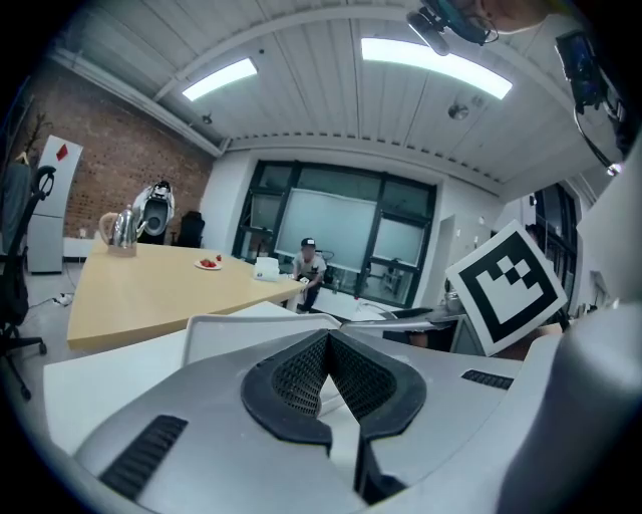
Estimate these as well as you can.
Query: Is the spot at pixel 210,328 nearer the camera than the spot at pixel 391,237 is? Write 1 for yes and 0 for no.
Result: 1
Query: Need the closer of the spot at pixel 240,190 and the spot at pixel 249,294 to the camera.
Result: spot at pixel 249,294
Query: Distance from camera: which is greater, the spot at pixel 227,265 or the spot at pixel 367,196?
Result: spot at pixel 367,196
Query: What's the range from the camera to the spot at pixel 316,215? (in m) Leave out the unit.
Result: 2.58
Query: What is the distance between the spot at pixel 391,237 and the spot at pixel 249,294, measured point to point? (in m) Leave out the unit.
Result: 2.30
